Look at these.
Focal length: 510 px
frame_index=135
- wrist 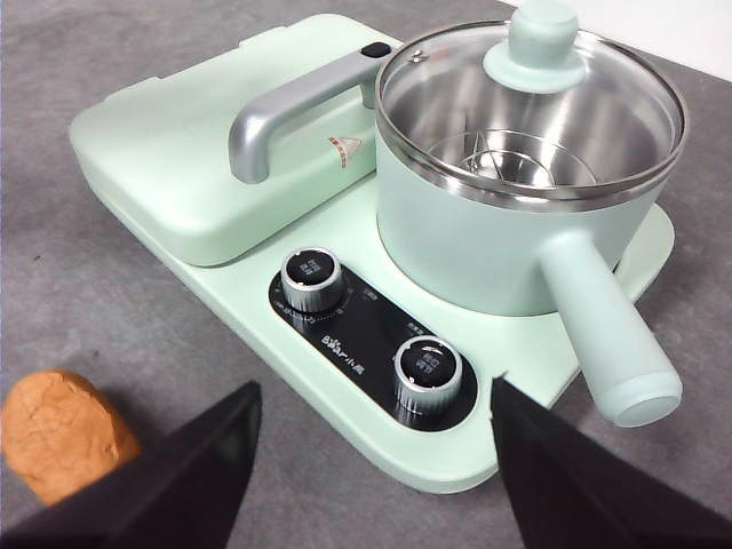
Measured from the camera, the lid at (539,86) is 26.1 centimeters away.
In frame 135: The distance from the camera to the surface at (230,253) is 30.6 centimeters.
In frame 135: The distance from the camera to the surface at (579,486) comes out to 7.8 centimeters.
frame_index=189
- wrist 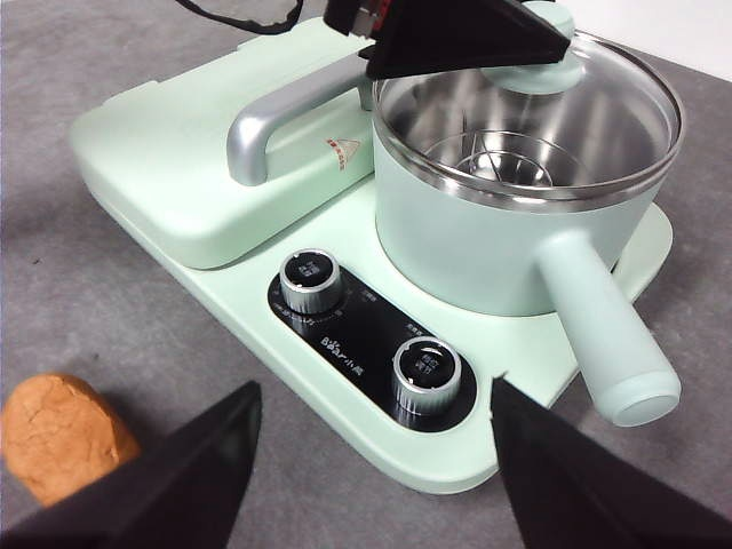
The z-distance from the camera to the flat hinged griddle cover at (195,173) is 31.9 centimeters.
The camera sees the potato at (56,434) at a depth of 25.5 centimeters.
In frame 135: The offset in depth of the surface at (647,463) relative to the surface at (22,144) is -18.9 centimeters.
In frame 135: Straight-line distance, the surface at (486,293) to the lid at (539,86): 10.9 centimeters.
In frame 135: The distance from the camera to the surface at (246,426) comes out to 10.9 centimeters.
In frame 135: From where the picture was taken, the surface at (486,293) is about 27.9 centimeters away.
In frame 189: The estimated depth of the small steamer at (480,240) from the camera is 25.0 centimeters.
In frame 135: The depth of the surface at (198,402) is 31.5 centimeters.
